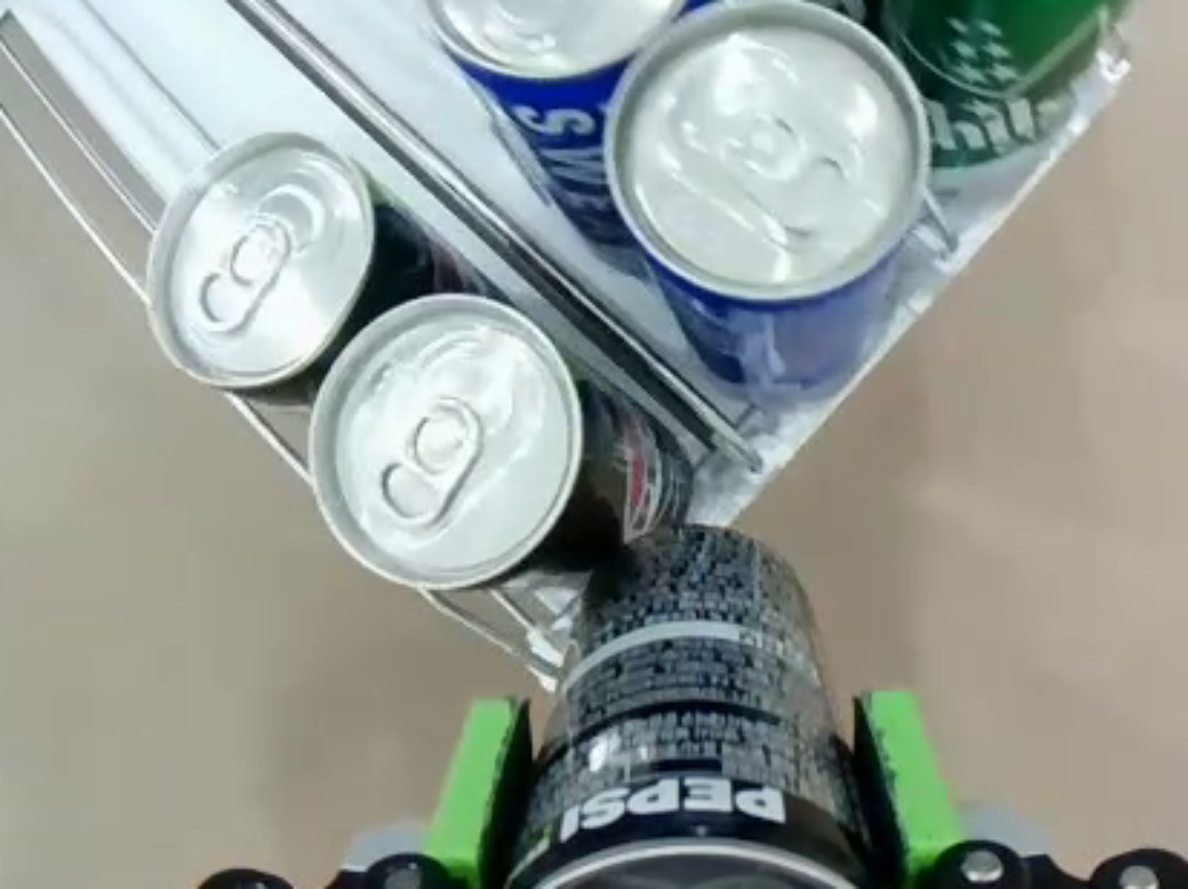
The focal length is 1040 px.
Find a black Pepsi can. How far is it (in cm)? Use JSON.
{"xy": [686, 830], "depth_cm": 10.2}
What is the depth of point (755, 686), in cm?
13.5
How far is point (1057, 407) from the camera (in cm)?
29.4
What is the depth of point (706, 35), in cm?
16.3
